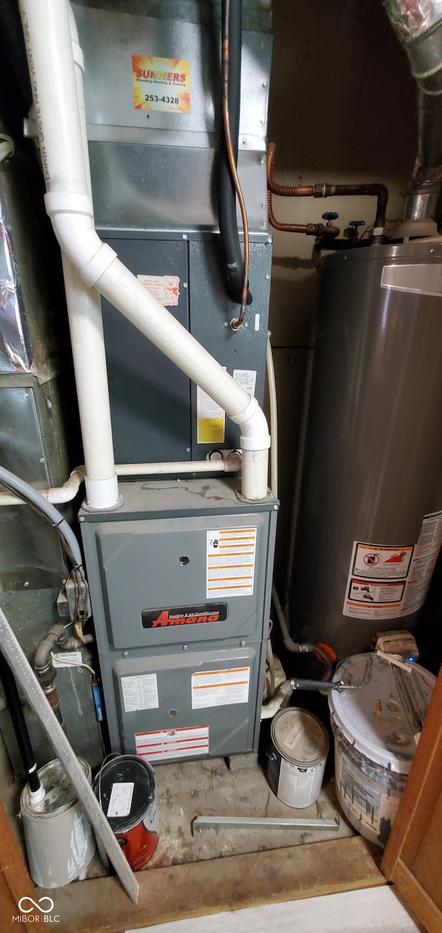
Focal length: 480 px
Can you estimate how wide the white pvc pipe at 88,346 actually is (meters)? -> 0.054
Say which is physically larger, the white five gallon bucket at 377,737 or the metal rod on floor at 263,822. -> white five gallon bucket
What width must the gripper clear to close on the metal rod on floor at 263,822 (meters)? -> 0.026
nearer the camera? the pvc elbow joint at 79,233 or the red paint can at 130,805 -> pvc elbow joint
